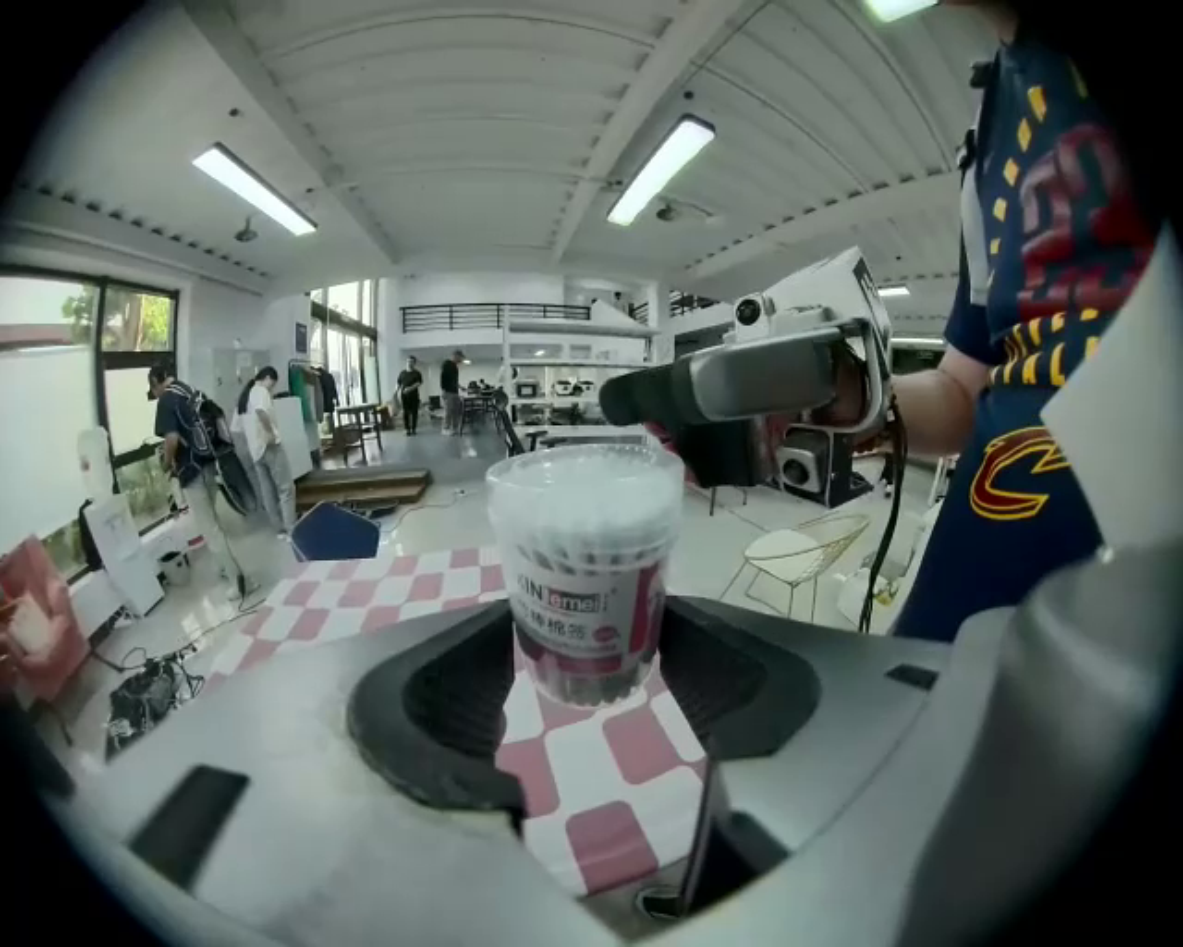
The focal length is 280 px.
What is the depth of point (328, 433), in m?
3.37
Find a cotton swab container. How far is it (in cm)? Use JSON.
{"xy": [585, 555], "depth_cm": 6.4}
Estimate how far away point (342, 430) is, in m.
3.35
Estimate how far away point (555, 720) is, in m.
0.26
